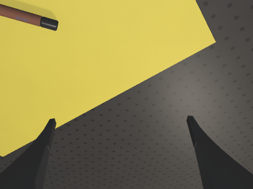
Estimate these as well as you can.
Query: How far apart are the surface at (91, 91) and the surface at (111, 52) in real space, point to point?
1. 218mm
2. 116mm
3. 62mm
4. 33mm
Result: 3
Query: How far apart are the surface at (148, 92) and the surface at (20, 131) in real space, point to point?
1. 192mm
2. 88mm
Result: 1
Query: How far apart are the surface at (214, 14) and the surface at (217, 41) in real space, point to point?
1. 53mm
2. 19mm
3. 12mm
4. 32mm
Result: 4
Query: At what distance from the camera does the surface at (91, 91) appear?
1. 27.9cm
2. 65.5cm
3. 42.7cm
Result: 1
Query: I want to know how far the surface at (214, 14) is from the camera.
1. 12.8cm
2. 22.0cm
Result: 2
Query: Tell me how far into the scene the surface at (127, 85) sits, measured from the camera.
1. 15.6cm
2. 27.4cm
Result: 2
